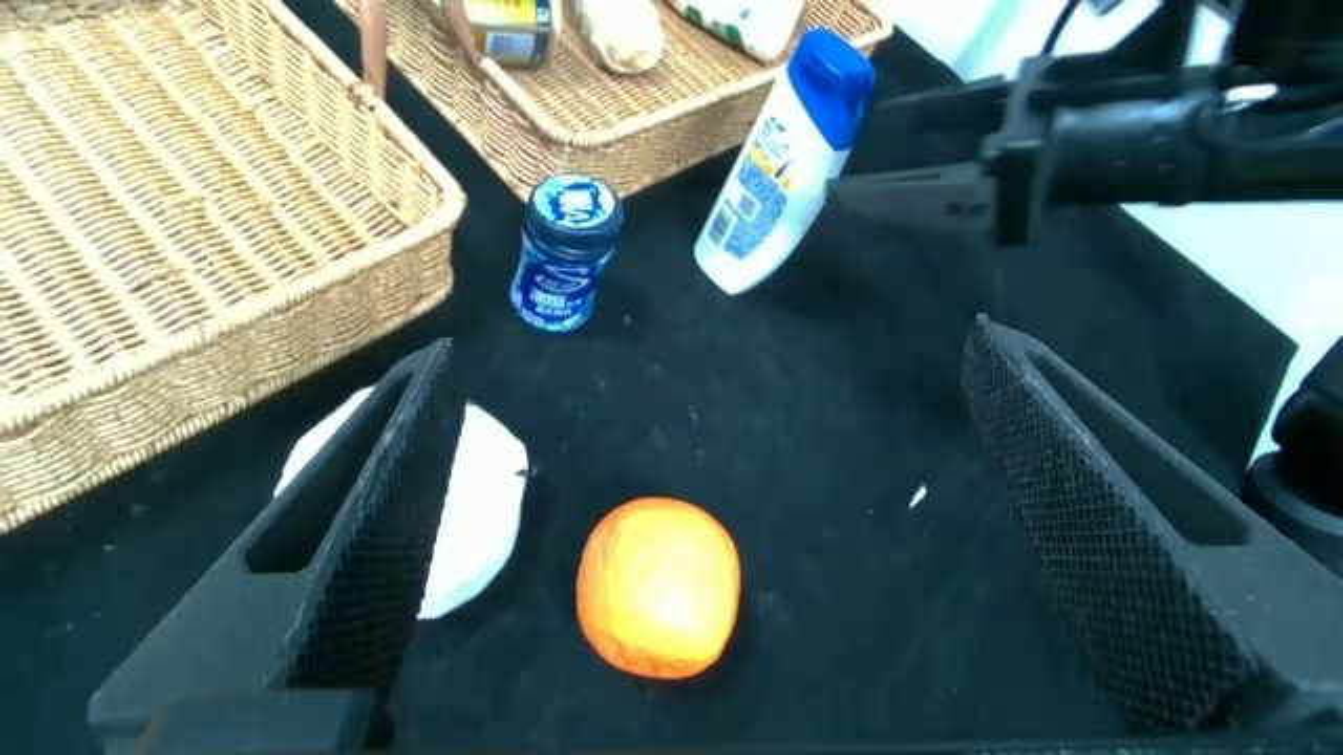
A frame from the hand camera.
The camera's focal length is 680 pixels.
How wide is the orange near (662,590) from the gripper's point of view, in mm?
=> 69 mm
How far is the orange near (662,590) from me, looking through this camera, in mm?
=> 270 mm
